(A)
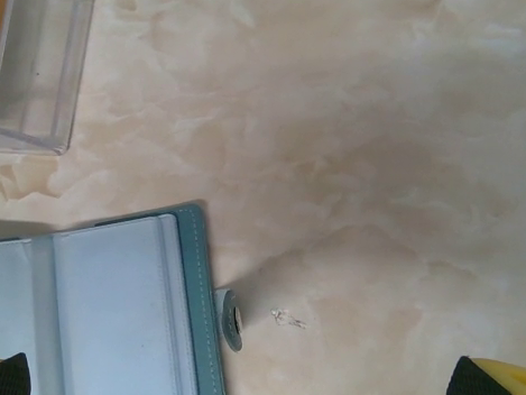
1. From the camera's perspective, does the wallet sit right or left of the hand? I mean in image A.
left
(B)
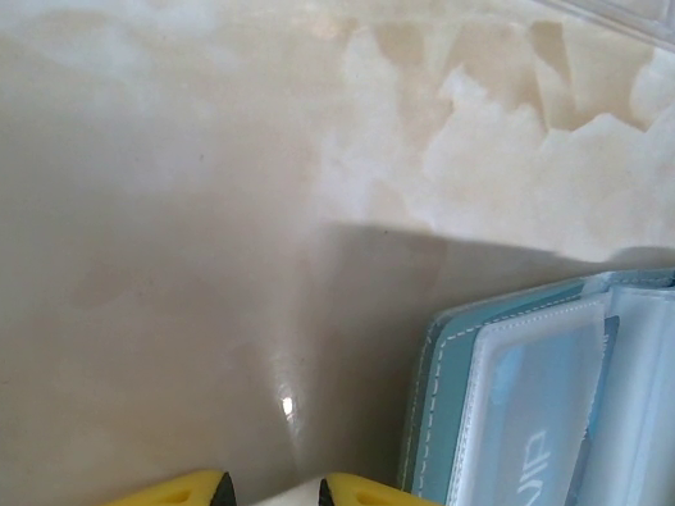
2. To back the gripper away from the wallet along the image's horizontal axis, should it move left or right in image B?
left
